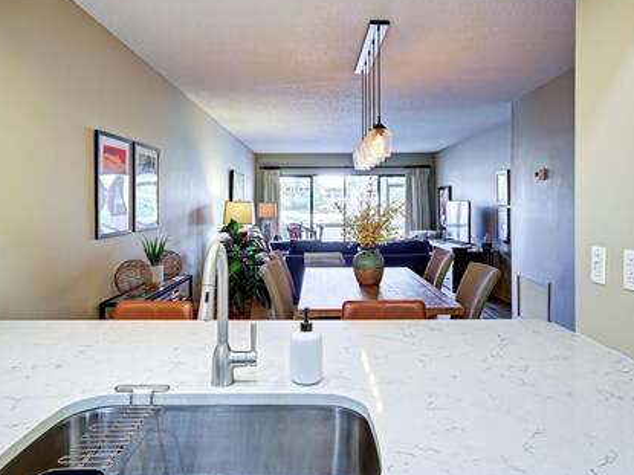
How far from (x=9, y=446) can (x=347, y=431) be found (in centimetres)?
66

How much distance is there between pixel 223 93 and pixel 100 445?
4.47 metres

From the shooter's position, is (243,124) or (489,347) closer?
(489,347)

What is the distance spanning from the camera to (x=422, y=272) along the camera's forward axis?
489 cm

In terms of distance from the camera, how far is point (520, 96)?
16.8ft

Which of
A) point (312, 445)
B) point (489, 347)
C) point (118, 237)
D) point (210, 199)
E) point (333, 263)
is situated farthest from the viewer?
point (210, 199)

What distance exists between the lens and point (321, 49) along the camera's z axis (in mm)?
3672

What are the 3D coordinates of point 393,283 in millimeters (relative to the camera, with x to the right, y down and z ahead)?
(597, 352, 3666)

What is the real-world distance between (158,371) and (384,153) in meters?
2.92

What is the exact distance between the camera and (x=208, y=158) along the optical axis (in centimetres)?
615

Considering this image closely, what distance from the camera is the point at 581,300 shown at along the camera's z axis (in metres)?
1.56

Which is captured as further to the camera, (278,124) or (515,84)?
(278,124)

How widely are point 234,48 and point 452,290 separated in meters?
4.60

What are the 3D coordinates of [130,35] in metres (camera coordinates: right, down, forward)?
(-1.29, -1.41, 3.44)

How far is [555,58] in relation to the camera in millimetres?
3810

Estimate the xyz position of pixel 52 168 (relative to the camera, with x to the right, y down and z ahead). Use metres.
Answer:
(-1.39, -0.37, 2.65)

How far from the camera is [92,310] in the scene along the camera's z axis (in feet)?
10.2

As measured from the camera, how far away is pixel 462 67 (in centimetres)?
410

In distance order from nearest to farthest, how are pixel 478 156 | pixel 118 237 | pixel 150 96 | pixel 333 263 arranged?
pixel 118 237 → pixel 150 96 → pixel 333 263 → pixel 478 156

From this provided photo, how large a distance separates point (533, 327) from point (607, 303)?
1.03 feet

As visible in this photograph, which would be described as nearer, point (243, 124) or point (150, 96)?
point (150, 96)

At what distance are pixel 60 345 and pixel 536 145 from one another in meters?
4.65

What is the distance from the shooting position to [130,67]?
373cm
